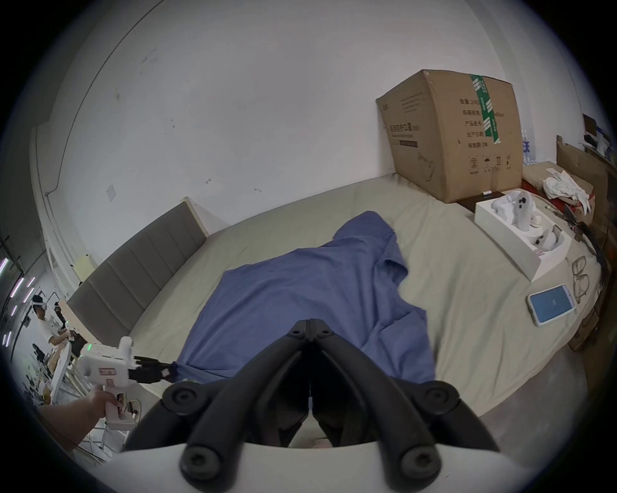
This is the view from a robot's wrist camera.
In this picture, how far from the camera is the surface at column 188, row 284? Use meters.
0.739 meters
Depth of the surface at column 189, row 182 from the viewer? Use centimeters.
118.3 centimeters
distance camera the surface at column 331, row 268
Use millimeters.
480 millimeters
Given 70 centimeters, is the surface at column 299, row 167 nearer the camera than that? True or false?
False
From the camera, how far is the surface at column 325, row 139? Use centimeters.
100.2 centimeters
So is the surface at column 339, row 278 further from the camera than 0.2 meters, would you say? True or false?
True
